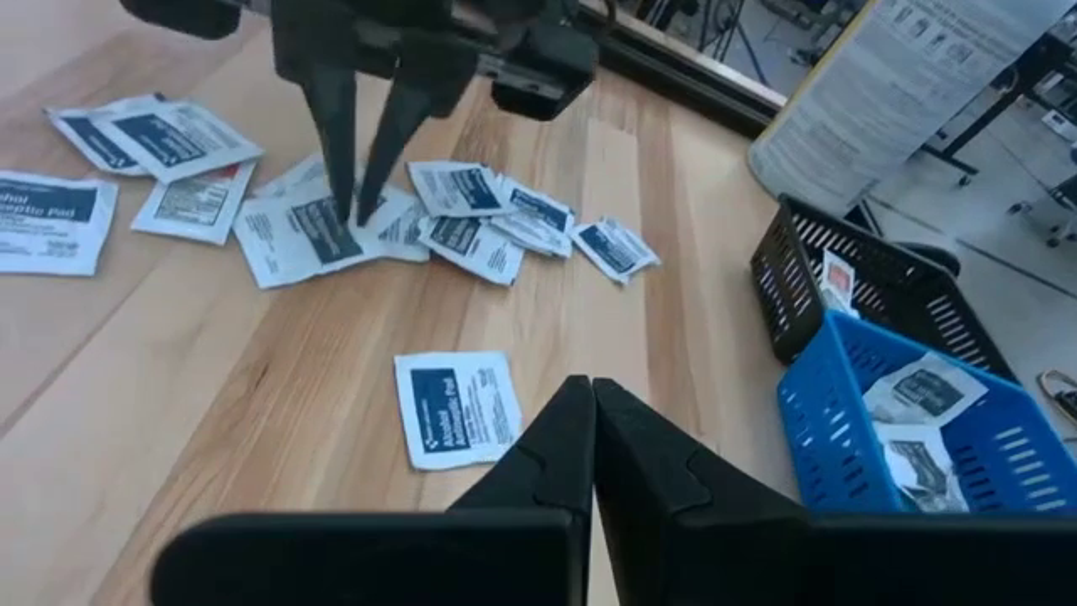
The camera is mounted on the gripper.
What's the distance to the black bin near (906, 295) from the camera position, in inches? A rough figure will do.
Approximately 16 in.

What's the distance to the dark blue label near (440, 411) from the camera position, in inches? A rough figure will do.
Approximately 9 in.

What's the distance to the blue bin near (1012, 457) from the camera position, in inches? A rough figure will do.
Approximately 12 in.

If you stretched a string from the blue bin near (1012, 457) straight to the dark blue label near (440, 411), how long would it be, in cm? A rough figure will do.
Approximately 32 cm.

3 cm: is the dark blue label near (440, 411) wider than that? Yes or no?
No.

